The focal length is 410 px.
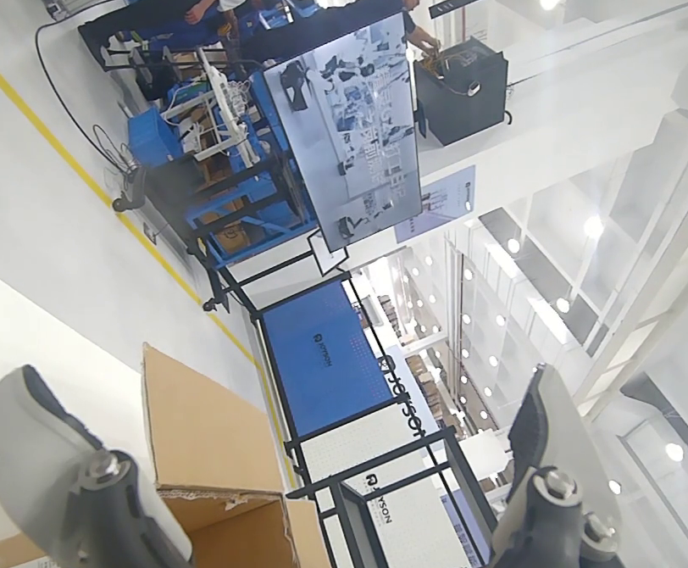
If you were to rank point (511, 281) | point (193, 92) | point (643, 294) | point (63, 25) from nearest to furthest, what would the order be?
point (63, 25) → point (193, 92) → point (643, 294) → point (511, 281)

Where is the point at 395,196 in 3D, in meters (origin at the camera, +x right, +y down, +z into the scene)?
(0.384, -0.648, 3.186)

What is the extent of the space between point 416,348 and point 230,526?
8.010 metres

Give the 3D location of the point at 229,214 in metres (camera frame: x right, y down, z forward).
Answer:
(-0.848, -0.504, 3.093)

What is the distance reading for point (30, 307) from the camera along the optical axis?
0.457 meters

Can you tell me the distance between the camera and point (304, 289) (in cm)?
424.9

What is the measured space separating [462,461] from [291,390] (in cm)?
277.8

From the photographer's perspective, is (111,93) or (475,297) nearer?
(111,93)

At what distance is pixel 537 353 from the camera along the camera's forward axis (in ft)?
27.694

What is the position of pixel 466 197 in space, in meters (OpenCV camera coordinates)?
(1.181, -0.819, 4.089)

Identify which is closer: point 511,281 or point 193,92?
point 193,92

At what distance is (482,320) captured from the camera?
849.8 centimetres

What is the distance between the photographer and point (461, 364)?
854.8cm

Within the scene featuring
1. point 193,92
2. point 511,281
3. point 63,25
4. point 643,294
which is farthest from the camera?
point 511,281

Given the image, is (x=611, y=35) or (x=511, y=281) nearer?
(x=611, y=35)

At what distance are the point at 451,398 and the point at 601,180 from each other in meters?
4.827

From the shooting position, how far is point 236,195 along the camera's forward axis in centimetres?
312.9

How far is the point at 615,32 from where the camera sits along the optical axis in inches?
157.65

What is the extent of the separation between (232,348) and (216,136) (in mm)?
1570

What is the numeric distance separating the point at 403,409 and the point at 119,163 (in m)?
2.723

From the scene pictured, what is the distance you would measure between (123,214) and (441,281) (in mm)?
6736

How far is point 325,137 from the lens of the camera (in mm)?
2650

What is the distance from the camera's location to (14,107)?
70.11 inches
